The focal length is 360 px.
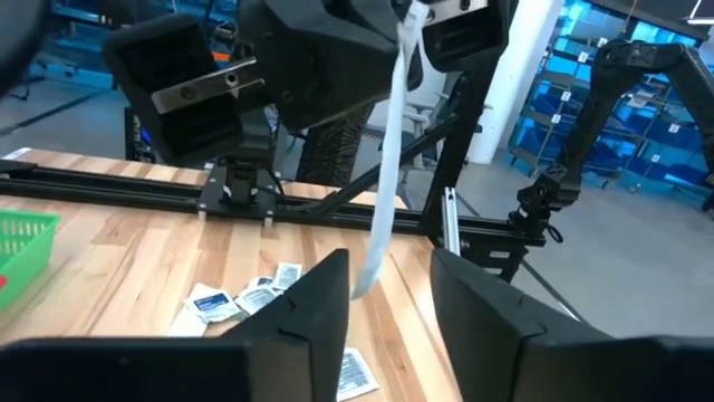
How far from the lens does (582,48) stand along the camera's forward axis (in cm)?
421.3

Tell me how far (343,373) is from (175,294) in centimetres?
21.8

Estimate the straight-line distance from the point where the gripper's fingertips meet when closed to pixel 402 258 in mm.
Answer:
513

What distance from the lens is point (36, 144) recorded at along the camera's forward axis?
2497mm

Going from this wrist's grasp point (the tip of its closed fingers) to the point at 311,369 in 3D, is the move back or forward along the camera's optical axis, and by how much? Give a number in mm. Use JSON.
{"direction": "back", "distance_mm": 51}

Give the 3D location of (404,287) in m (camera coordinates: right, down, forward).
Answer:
(0.067, 0.124, 0.538)

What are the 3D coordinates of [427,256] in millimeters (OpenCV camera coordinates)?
(121, 92, 641)

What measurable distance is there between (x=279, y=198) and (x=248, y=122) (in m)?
0.162

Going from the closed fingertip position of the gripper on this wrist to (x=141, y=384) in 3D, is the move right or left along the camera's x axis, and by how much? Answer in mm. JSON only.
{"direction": "left", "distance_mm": 32}

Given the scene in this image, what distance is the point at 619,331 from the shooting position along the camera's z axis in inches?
79.57

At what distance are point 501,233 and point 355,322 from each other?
1.420 feet

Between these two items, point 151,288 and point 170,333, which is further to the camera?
point 151,288

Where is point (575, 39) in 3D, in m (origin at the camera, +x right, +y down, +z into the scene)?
(2.569, -1.959, 4.255)

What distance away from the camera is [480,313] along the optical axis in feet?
0.239

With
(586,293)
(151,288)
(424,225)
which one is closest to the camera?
(151,288)

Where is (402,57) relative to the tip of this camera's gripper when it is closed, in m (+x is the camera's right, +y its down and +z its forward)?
(0.003, -0.064, 0.002)

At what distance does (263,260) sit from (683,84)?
2.280 ft

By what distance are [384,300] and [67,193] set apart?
1.655 ft

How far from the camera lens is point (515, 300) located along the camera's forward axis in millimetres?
71

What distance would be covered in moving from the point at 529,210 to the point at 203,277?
0.635 meters

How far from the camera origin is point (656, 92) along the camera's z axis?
14.119 ft

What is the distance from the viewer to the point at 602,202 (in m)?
4.313

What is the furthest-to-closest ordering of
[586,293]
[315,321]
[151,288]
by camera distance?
1. [586,293]
2. [151,288]
3. [315,321]

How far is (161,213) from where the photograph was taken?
57.4cm

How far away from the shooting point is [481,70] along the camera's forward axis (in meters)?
0.577

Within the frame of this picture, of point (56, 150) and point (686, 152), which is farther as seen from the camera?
point (686, 152)

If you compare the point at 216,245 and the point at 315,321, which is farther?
the point at 216,245
